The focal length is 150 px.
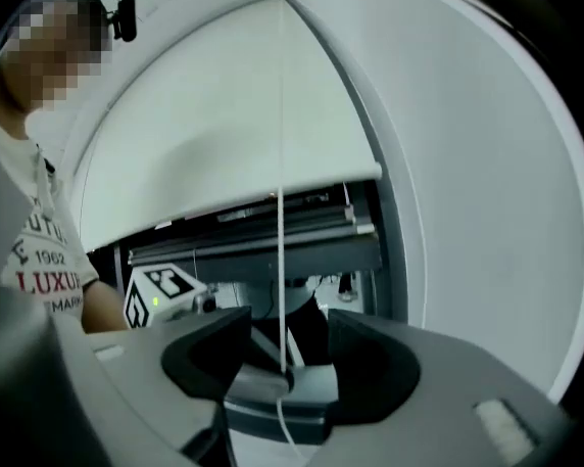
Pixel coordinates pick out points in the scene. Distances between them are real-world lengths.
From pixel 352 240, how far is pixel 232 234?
26.7 cm

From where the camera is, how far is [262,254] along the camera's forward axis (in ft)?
1.09

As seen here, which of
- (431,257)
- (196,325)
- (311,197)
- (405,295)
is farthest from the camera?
(311,197)

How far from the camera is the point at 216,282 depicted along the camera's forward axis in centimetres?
35.7

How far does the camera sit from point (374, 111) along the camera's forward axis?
24.7 centimetres

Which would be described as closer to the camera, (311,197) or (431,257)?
(431,257)

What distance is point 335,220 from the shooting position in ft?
0.99

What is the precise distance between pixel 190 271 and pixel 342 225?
0.41 m

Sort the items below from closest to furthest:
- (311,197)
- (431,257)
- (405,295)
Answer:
(431,257) < (405,295) < (311,197)

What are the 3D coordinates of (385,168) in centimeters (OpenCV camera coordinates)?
(17.4, -12.2, 25.2)

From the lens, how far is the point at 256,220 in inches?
13.51

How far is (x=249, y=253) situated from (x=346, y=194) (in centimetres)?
24.4

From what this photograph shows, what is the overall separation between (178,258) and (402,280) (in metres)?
0.54

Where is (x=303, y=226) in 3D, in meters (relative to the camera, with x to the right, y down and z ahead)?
(0.024, -0.015, 0.314)

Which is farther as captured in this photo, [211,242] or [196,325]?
[211,242]

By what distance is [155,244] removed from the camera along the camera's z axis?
41.0 cm

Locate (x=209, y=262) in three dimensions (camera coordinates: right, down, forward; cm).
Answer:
(-20.9, 7.3, 36.1)

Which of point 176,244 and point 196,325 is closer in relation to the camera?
point 196,325

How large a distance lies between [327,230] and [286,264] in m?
0.11

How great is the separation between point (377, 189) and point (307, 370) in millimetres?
880

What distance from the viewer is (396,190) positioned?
9.47 inches

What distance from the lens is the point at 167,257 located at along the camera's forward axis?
1.259ft

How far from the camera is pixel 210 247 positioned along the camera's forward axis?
35.4 centimetres
